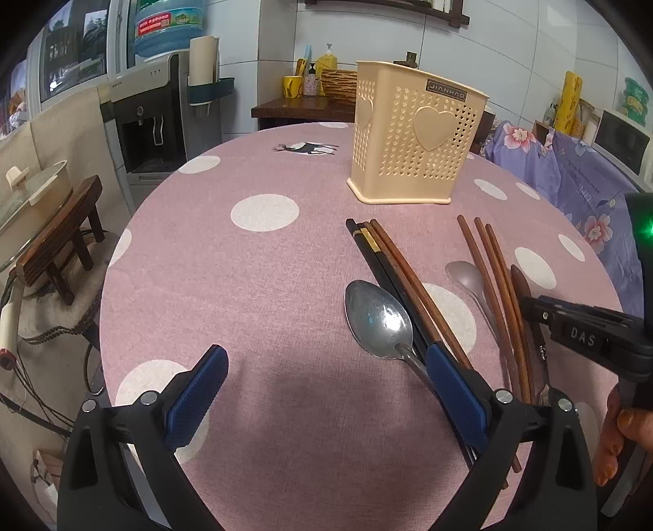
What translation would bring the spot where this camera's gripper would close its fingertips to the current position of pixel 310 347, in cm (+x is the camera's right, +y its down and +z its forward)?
(-1.0, 1.0, 1.8)

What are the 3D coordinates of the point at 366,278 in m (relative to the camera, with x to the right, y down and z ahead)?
(0.030, 0.003, 0.192)

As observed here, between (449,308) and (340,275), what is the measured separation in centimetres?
8.9

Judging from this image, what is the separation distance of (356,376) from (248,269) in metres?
0.11

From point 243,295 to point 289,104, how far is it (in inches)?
33.17

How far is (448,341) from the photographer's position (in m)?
0.15

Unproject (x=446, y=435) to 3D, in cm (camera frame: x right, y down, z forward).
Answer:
(6.9, 9.3, 11.1)

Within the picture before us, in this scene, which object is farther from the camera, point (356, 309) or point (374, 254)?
point (374, 254)

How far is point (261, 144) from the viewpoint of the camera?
390 mm

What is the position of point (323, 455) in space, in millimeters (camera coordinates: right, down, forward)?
(-2, 93, 104)

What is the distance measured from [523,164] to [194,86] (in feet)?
3.52

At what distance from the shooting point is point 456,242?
9.28 inches

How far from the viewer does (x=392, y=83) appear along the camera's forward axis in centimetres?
16.7

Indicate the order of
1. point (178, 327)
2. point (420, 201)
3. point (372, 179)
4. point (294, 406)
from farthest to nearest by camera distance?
1. point (420, 201)
2. point (372, 179)
3. point (178, 327)
4. point (294, 406)

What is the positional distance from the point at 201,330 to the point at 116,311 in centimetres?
8.5

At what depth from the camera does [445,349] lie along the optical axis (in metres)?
0.10

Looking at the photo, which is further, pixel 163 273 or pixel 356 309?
pixel 163 273

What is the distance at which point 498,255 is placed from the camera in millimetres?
223

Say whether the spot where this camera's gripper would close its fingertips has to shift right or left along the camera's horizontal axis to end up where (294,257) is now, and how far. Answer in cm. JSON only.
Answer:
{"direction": "left", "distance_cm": 2.7}

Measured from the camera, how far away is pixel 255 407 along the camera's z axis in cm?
11.9

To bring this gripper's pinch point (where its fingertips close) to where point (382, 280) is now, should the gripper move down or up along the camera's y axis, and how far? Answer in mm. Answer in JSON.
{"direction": "up", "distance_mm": 30}

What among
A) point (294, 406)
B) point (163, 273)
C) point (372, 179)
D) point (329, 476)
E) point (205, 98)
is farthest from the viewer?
point (205, 98)

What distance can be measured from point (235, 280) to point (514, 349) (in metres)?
0.22

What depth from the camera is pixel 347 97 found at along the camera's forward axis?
2.241 feet

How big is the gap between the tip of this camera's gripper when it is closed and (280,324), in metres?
0.04

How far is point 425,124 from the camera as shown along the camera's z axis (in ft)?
0.67

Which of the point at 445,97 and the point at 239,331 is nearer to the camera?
the point at 239,331
